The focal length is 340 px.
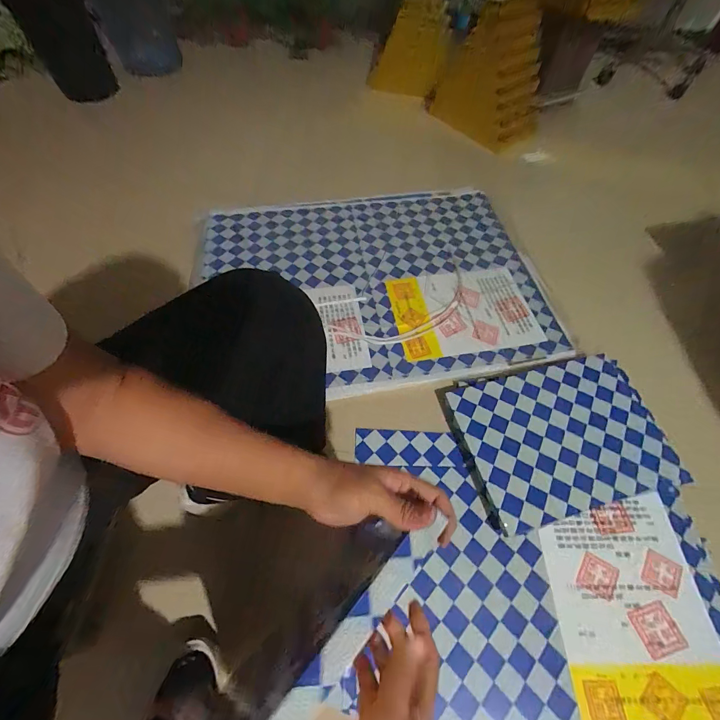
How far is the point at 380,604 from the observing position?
0.860 feet

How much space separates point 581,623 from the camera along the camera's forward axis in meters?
0.59

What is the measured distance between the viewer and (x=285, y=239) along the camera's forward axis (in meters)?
1.04

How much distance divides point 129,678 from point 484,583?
23.77 inches

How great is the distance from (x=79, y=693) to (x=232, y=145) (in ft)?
4.69

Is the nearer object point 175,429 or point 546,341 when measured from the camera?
point 175,429

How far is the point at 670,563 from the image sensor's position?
64.7 cm

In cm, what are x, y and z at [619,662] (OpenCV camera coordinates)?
(42.6, 49.6, 56.5)

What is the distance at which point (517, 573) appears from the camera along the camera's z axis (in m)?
0.63

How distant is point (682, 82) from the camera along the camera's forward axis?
137.9cm

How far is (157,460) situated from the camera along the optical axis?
0.30 metres

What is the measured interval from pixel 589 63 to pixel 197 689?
90.61 inches

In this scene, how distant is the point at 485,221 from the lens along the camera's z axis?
1105 mm

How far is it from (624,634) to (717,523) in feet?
1.39

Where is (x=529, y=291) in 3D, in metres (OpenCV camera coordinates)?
(0.466, -0.189, 0.950)

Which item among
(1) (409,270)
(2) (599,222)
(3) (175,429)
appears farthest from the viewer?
(2) (599,222)

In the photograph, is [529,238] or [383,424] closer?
[383,424]

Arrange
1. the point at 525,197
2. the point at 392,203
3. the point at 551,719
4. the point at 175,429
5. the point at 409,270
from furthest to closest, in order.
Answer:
1. the point at 525,197
2. the point at 392,203
3. the point at 409,270
4. the point at 551,719
5. the point at 175,429

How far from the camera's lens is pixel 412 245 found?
3.429ft

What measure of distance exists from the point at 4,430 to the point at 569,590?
0.81 metres

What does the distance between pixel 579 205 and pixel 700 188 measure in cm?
33.5

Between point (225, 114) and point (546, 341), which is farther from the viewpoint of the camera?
point (225, 114)

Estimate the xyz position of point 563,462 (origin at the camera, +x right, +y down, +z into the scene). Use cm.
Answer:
(41.0, 20.6, 69.4)
